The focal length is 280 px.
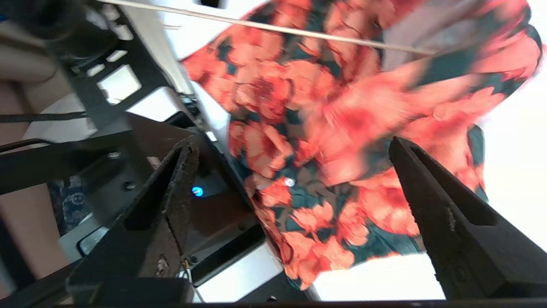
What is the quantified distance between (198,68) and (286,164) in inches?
8.54

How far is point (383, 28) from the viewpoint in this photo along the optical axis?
360 mm

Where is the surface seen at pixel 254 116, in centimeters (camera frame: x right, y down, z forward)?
(-2.8, -6.0, 41.2)

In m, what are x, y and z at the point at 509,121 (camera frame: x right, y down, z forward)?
(0.297, -0.043, 0.337)

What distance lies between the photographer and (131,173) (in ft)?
0.73

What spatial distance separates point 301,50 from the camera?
40.2 centimetres

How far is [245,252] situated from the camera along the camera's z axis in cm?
44.1

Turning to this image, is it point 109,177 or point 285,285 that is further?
point 285,285

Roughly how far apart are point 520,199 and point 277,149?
32.2 cm

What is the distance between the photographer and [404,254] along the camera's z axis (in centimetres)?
37.2

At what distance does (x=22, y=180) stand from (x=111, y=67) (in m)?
0.40

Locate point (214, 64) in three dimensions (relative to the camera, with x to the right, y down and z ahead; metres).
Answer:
(-0.094, -0.146, 0.436)

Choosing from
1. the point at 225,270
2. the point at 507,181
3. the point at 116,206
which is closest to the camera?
the point at 116,206

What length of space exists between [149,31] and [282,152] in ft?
1.21

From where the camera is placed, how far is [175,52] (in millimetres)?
510

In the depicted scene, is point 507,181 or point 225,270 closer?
point 507,181

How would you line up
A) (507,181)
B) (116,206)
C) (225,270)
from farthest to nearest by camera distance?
(225,270), (507,181), (116,206)

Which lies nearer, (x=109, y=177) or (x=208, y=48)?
(x=109, y=177)

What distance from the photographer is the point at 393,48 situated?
0.35 m

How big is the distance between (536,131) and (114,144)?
47.2cm

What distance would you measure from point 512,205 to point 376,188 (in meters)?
0.17

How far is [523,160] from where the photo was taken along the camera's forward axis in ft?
1.11

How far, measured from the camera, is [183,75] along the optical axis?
20.29 inches
